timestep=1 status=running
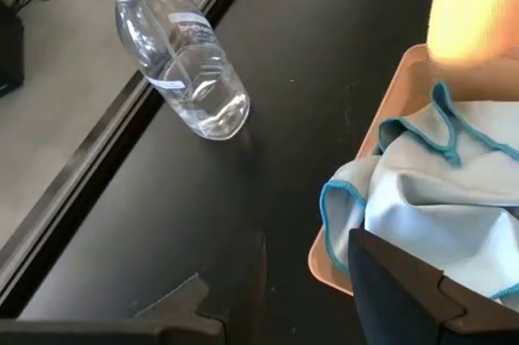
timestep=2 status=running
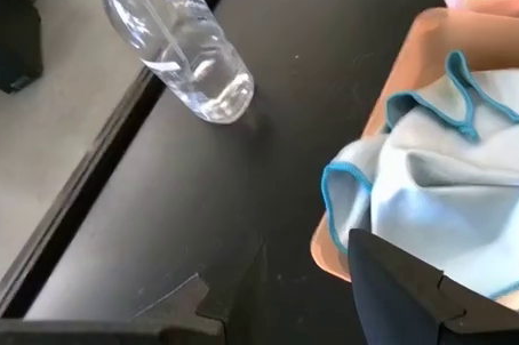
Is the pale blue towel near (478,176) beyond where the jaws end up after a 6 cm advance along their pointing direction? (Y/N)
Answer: Y
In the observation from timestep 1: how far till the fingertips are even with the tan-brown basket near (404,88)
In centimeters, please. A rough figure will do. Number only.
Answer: 29
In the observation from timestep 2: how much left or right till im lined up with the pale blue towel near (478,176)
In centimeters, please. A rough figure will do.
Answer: right: 12
